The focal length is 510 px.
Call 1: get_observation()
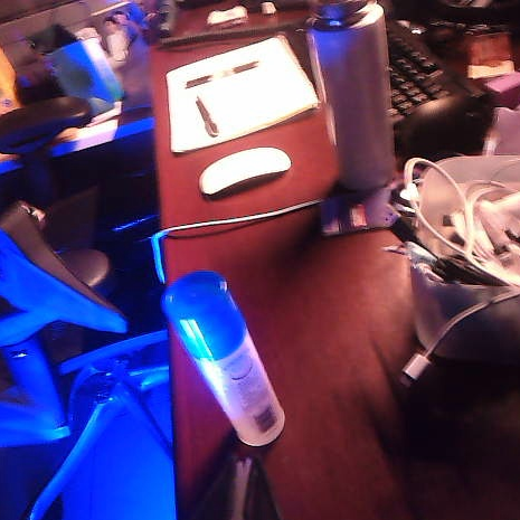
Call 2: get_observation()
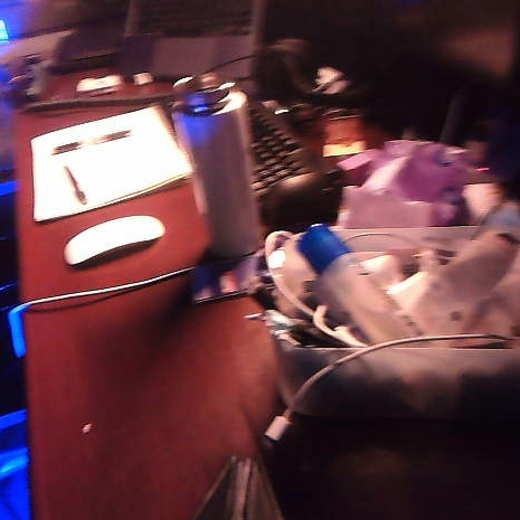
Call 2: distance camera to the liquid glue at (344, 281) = 42cm
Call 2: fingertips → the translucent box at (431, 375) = 31cm
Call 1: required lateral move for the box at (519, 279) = Right
